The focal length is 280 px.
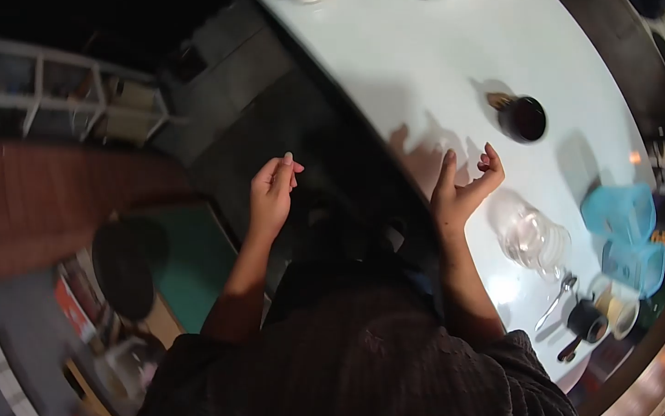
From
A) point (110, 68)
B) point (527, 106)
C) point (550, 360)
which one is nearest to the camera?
point (527, 106)

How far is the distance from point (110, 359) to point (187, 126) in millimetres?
1338

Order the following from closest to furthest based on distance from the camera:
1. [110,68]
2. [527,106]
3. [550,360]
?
[527,106]
[550,360]
[110,68]

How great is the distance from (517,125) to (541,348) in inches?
18.92

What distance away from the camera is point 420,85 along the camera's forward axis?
0.444m

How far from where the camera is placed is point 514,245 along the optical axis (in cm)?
42.0

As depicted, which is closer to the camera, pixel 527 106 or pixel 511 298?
pixel 527 106

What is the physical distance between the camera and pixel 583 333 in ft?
1.310

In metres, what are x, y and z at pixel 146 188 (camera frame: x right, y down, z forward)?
(-0.824, -0.083, 1.058)

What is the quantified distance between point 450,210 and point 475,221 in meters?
0.120

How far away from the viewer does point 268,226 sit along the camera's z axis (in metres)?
0.392

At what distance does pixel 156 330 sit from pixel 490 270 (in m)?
0.972

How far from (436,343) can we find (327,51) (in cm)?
48.8

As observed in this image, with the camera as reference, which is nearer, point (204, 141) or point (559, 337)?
point (559, 337)

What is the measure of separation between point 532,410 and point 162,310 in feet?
2.997

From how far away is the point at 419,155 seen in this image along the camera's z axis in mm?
458

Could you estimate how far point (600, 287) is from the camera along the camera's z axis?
0.412m

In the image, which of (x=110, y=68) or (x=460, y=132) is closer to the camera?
(x=460, y=132)

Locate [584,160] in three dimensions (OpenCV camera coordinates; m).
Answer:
(0.505, -0.094, 0.395)

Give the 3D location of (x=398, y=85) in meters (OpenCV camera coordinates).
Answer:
(0.114, -0.214, 0.451)

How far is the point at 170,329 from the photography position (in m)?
0.723

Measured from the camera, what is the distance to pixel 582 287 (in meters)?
0.417

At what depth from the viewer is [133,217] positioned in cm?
83.0
